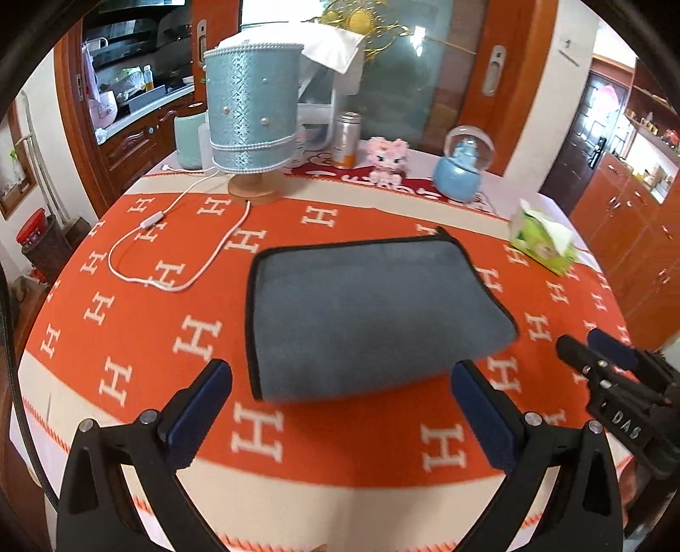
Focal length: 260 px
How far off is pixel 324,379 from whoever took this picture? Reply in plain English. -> Close to 8.5 inches.
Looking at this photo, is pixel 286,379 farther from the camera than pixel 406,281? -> No
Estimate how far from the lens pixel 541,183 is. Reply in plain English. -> Depth: 23.7 inches.
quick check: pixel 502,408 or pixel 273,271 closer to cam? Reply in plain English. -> Pixel 502,408, it seems.
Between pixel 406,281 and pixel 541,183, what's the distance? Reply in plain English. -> Approximately 28.5 inches.
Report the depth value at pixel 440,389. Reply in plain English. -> 9.3 inches.
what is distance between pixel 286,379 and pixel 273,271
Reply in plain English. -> They're about 5.2 inches apart.
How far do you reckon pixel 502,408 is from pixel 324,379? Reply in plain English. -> About 6.5 inches apart.
